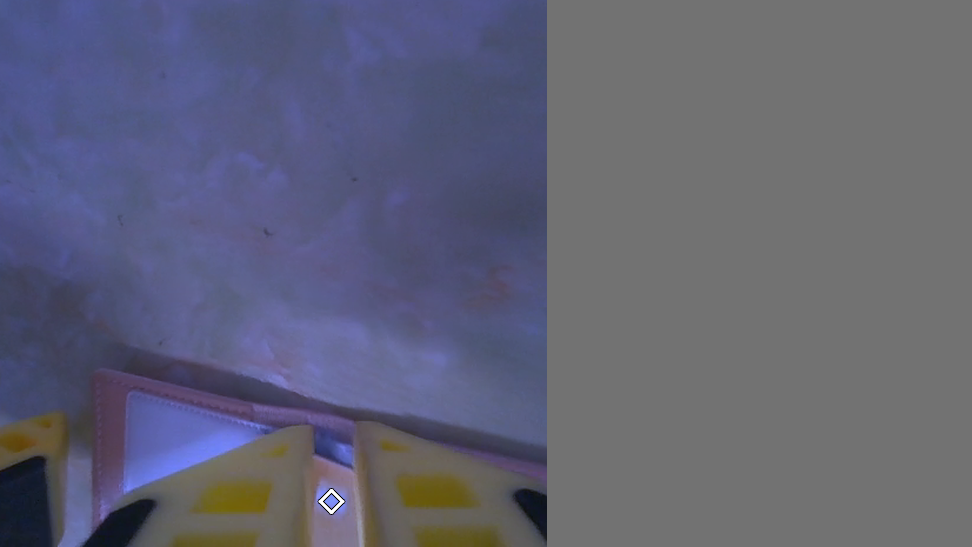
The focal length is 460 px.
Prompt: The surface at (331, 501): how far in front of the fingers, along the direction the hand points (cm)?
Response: 2.5

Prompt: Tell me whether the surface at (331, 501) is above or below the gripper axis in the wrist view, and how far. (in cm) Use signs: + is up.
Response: -5.0

